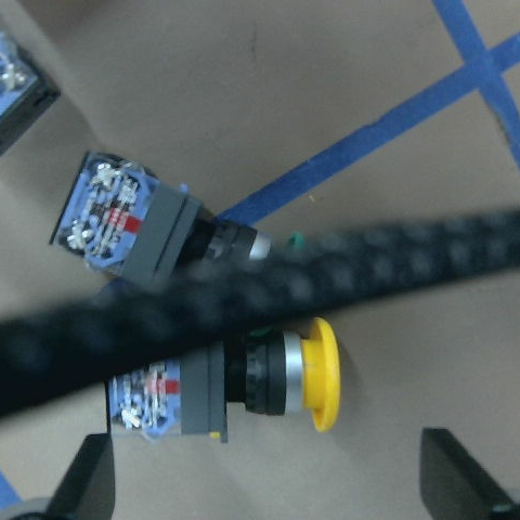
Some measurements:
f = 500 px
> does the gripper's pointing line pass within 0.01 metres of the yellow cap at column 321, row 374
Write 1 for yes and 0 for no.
0
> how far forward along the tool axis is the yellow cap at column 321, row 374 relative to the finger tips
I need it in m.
0.012 metres
